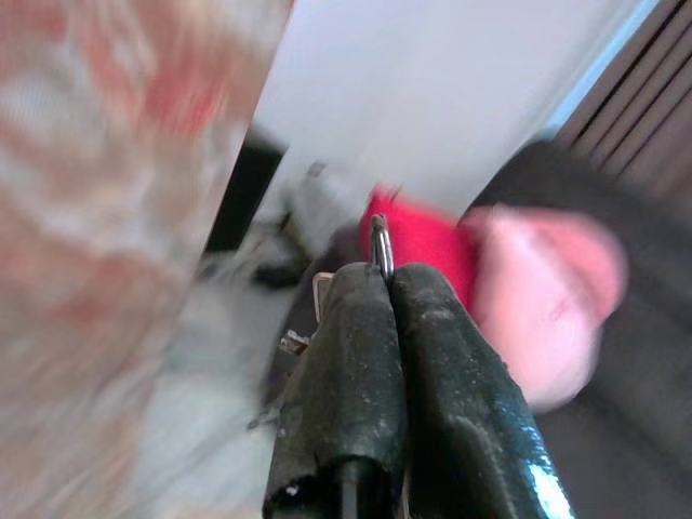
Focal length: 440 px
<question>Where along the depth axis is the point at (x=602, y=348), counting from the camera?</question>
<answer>33.6 inches.</answer>
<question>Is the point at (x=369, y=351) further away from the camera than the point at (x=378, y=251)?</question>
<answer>No.</answer>
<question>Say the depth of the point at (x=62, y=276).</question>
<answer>8.8 inches.</answer>
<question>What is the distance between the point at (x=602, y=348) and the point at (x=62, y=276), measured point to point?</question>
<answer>36.4 inches.</answer>
